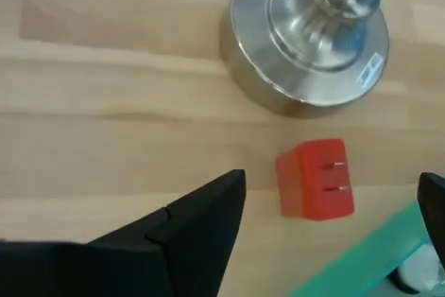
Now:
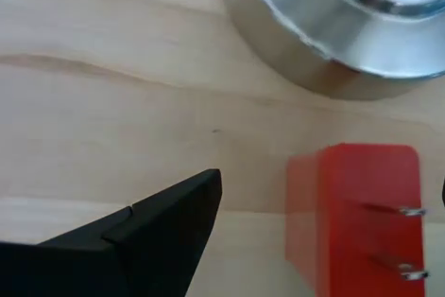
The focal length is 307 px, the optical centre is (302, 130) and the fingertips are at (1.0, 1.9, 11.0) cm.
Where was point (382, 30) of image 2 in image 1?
[319, 80]
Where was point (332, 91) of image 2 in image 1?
[297, 115]
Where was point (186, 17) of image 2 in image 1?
[204, 79]
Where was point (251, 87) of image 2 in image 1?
[248, 117]
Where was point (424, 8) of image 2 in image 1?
[341, 67]
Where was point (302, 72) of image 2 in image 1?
[278, 106]
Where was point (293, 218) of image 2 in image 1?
[283, 188]
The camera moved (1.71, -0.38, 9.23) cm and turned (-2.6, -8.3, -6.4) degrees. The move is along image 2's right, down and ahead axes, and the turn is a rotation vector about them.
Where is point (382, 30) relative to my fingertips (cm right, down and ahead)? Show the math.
In image 1: (319, 80)
Lens distortion: small
With the camera's turn undone = (319, 80) rotated by (2.6, 8.3, 6.4) degrees = (371, 69)
Parallax in y = 69 − 30 = 39 px
Pixels from centre = 69 − 130 = -61 px
Depth = (focal length × move down − pixels from centre × move ahead) / parallax = (307 × (-0.38) − (-61) × 9.23) / 39 = (-116.66 − (-563.03)) / 39 = 446.37 / 39 = 11.4 cm
Right of the camera = (x − centre x) × depth / focal length = (382 − 302) × 11.4 / 307 = 3.0 cm
Down from the camera = (y − centre y) × depth / focal length = (30 − 130) × 11.4 / 307 = -3.7 cm
Offset = (right, down, depth) − fingertips = (3.0, -3.7, 11.4) − (1.0, 1.9, 11.0) = (2.0, -5.6, 0.4) cm
Between the fingers? no
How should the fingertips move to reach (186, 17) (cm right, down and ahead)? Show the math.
In image 1: (204, 79)
Lens distortion: small
With the camera's turn undone = (204, 79) rotated by (2.6, 8.3, 6.4) degrees = (257, 59)
Parallax in x = 257 − 186 = 71 px
Pixels from centre = 257 − 302 = -45 px
Depth = (focal length × move right − pixels from centre × move ahead) / parallax = (307 × 1.71 − (-45) × 9.23) / 71 = (524.97 − (-415.35)) / 71 = 940.32 / 71 = 13.2 cm
Right of the camera = (x − centre x) × depth / focal length = (186 − 302) × 13.2 / 307 = -5.0 cm
Down from the camera = (y − centre y) × depth / focal length = (17 − 130) × 13.2 / 307 = -4.9 cm
Offset = (right, down, depth) − fingertips = (-5.0, -4.9, 13.2) − (1.0, 1.9, 11.0) = (-6.0, -6.8, 2.2) cm
Between the fingers? no
